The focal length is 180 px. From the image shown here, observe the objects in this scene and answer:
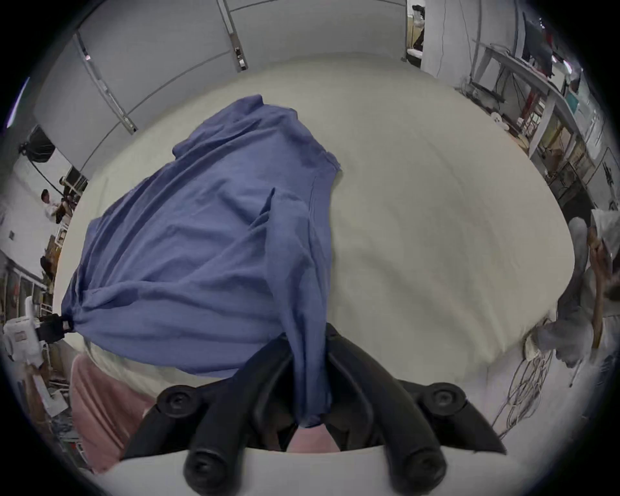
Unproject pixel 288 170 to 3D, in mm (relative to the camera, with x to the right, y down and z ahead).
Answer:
(-23, -84, 187)

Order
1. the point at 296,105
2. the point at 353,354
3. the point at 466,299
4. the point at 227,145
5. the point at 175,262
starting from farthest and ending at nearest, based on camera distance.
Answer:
1. the point at 296,105
2. the point at 227,145
3. the point at 175,262
4. the point at 466,299
5. the point at 353,354

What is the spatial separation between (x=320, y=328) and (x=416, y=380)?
0.106 metres

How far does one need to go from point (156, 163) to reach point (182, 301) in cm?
36.4

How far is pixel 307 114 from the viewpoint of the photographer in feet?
0.842

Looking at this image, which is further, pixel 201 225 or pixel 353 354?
pixel 201 225

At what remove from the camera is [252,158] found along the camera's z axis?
7.88 inches

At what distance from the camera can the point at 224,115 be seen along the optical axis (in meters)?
0.244

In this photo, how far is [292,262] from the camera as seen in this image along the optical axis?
123 mm

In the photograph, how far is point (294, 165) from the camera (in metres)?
0.190

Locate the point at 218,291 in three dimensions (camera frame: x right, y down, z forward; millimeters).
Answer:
(-79, 37, 144)

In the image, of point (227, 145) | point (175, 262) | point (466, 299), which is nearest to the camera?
point (466, 299)

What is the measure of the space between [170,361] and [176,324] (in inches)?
1.81

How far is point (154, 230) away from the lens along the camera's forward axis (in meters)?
0.177

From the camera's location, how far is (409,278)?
0.462 ft

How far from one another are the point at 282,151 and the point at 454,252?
0.219 meters

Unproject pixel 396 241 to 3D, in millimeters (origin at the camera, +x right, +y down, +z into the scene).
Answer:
(78, -7, 155)

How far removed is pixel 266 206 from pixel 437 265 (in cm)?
16.5

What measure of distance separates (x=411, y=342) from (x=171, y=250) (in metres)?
0.247

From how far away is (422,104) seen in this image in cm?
25.4

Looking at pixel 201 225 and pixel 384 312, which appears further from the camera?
pixel 201 225

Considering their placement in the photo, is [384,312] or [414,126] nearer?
[384,312]

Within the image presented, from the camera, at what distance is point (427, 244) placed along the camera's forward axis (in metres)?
0.150
